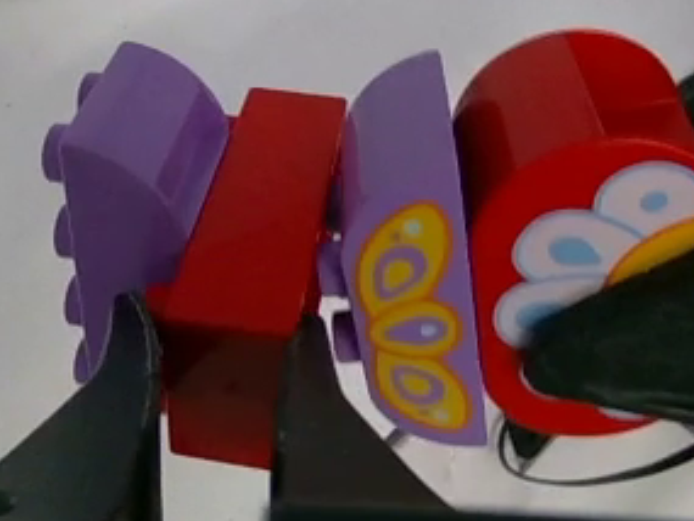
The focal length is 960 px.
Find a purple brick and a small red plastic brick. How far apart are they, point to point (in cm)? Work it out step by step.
Purple brick: at (405, 215), depth: about 13.5 cm
Small red plastic brick: at (242, 290), depth: about 13.6 cm
Difference across the image: about 2.5 cm
Depth difference = 13.6 - 13.5 = 0.1 cm
Straight-line distance = sqrt(difference across the image^2 + depth difference^2) = sqrt(2.5^2 + 0.1^2) = 2.5 cm
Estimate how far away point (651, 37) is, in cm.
56.8
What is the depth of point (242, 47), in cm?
36.9
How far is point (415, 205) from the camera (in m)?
0.134
